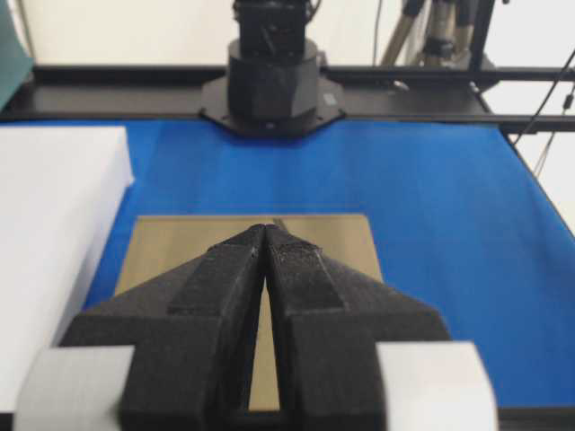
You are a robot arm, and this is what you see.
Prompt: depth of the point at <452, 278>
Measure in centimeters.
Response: about 54.0 cm

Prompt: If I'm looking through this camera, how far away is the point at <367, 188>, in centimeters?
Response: about 66.7 cm

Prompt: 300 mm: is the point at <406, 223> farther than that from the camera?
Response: yes

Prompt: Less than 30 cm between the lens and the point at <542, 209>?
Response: no

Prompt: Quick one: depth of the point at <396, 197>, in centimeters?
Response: about 65.2 cm

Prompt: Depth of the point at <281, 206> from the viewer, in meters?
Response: about 0.625 m

